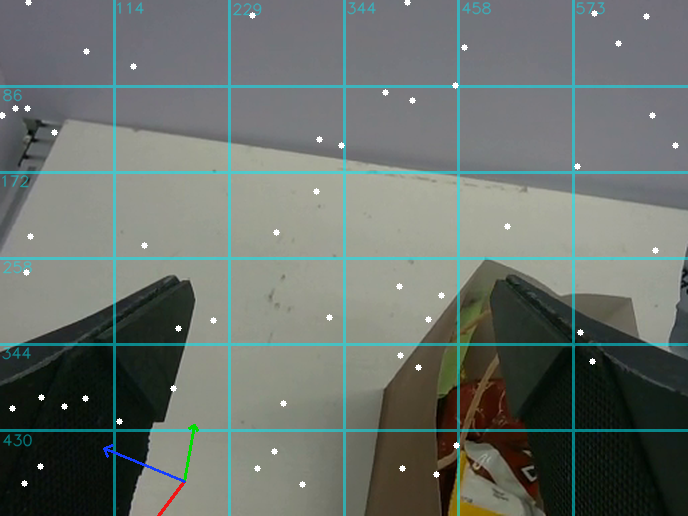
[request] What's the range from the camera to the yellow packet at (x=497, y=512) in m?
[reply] It's 0.323 meters away.
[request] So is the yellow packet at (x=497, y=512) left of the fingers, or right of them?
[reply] Right!
